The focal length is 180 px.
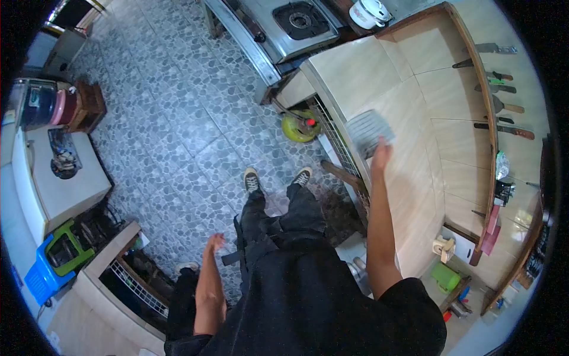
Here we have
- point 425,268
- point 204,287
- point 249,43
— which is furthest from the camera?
point 425,268

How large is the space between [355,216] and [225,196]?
4.053 feet

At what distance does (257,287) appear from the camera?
0.40 metres

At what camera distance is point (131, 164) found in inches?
47.88

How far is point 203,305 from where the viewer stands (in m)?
0.34

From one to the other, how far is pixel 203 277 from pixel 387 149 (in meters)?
0.66

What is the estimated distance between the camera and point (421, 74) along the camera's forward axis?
1.993ft

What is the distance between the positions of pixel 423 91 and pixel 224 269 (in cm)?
119.2

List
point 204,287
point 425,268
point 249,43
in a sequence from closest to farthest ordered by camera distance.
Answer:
point 204,287 → point 249,43 → point 425,268

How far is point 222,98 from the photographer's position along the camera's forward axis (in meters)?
1.24

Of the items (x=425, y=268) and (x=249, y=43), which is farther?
(x=425, y=268)

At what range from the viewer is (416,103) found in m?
0.64

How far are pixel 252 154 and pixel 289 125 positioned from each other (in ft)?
1.21

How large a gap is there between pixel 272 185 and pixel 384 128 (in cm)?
108.9

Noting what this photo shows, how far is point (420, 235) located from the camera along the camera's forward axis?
845 mm

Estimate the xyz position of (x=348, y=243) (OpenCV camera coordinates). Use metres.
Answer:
(0.757, 0.680, 1.768)

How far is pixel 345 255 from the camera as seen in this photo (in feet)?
6.05

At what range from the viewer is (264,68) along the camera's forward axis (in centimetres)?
71.6

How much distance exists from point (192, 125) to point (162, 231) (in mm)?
992

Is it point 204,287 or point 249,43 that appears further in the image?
point 249,43

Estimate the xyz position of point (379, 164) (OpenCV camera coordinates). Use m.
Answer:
(0.285, -0.042, 0.453)

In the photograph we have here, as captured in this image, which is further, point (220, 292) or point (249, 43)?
point (249, 43)

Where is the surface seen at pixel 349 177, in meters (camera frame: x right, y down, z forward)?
(0.449, -0.011, 1.084)
